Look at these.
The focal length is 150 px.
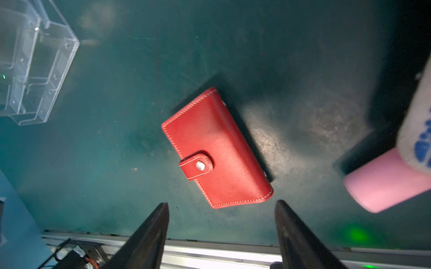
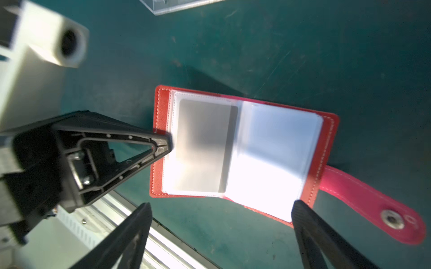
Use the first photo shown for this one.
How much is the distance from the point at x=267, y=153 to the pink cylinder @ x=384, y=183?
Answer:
8 centimetres
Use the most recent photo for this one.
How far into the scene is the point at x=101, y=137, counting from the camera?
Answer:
12 centimetres
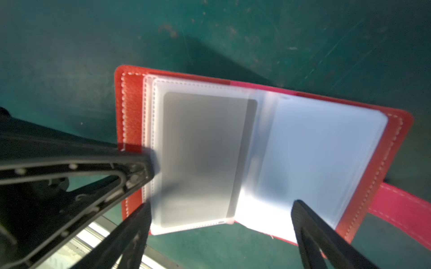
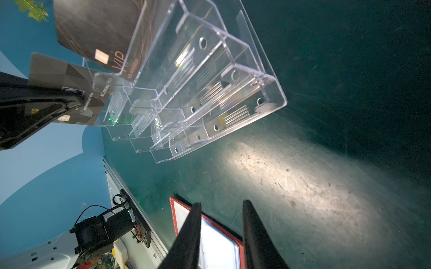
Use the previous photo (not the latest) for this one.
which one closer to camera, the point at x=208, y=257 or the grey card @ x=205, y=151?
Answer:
The grey card @ x=205, y=151
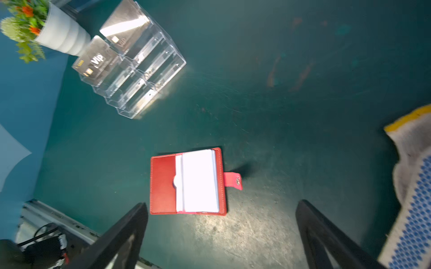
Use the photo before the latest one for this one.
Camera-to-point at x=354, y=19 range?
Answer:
9 centimetres
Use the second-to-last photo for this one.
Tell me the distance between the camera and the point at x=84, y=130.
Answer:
57 centimetres
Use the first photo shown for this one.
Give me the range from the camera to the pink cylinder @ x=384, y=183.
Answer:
10 centimetres
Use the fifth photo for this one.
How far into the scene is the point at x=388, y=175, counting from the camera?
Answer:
18 centimetres
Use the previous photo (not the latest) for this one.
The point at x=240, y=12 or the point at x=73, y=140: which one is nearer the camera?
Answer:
The point at x=240, y=12
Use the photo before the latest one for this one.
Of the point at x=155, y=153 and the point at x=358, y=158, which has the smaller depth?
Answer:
The point at x=358, y=158
